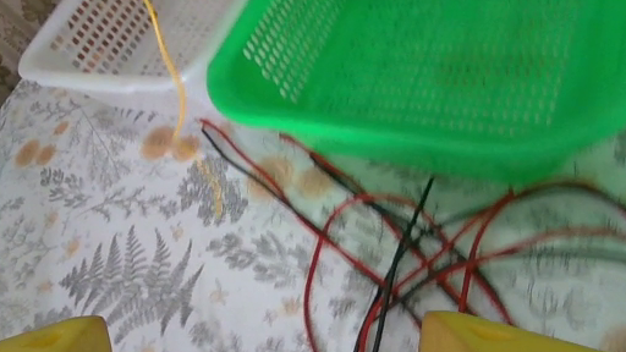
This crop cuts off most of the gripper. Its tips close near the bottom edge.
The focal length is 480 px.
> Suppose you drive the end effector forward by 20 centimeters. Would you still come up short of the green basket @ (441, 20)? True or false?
true
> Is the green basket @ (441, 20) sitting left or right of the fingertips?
right
